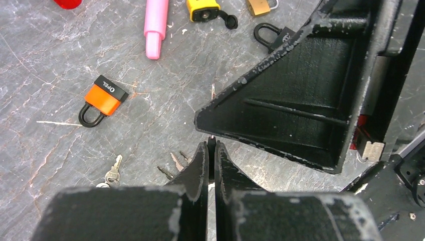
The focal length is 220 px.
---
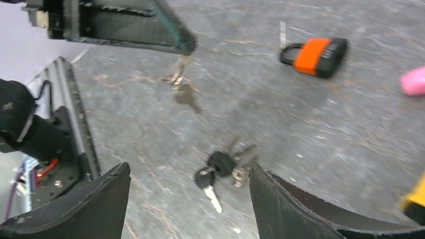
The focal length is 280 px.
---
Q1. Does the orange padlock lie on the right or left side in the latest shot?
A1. Right.

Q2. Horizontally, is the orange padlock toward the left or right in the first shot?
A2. Left.

